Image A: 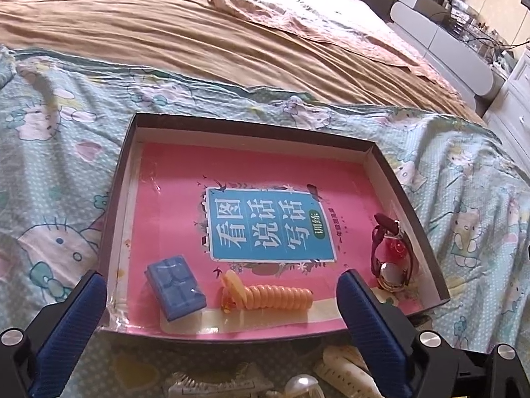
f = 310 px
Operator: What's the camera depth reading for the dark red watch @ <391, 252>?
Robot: The camera sees the dark red watch @ <391, 252> at a depth of 0.288 m.
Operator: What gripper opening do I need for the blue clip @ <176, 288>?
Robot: The blue clip @ <176, 288> is roughly 0.030 m across.
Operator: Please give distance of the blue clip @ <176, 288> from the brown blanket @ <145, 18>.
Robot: In the real scene, the blue clip @ <176, 288> and the brown blanket @ <145, 18> are separated by 0.615 m, point to point.
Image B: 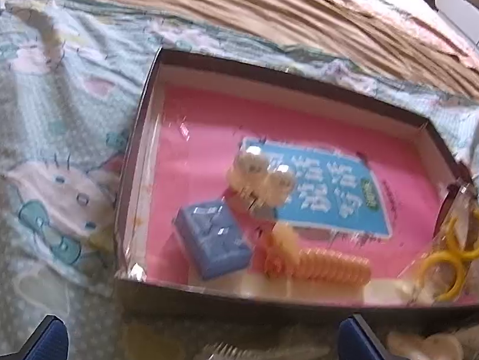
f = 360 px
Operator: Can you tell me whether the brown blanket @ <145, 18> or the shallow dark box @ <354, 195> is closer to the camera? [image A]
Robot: Between the shallow dark box @ <354, 195> and the brown blanket @ <145, 18>, the nearer to the camera turns out to be the shallow dark box.
